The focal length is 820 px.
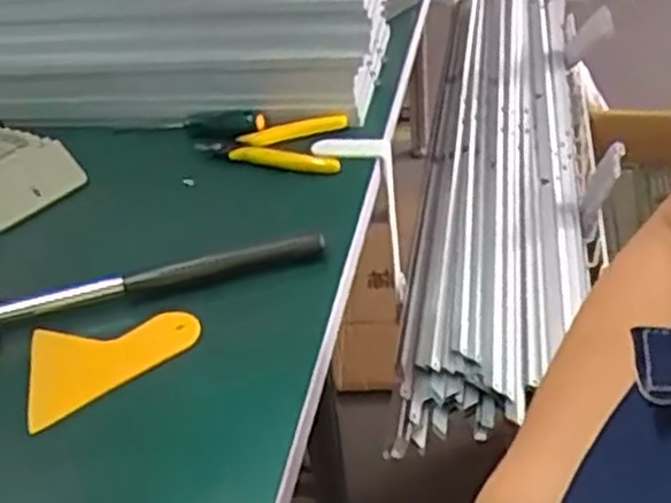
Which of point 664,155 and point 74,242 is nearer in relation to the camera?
point 74,242

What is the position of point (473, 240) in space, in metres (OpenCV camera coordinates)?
(0.130, -0.010, 0.765)

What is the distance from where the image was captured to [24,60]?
2.339 feet

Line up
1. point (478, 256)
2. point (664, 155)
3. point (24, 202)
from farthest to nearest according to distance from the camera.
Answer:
point (664, 155)
point (478, 256)
point (24, 202)

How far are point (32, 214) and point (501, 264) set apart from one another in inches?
15.92

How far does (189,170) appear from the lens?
0.66 m

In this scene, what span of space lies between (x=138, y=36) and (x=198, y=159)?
11.6 cm

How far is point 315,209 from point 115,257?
16.8 cm

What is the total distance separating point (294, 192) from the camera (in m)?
0.64

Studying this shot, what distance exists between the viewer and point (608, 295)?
0.37 m

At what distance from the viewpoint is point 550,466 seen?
334 millimetres

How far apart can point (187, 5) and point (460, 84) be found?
0.47 m

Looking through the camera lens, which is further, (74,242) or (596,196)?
(596,196)

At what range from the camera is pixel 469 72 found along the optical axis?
3.376 ft

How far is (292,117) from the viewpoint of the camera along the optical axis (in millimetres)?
684

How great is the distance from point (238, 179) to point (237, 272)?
0.451ft

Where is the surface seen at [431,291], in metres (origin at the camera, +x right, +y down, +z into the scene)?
(0.084, 0.035, 0.711)

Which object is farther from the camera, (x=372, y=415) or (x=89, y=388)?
(x=372, y=415)

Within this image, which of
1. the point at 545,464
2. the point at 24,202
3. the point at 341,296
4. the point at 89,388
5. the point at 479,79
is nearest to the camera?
the point at 545,464

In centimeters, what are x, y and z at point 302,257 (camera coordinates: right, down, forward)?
(-2.2, 0.4, 53.9)

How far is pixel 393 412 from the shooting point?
0.65 metres

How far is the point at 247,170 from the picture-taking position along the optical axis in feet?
2.12
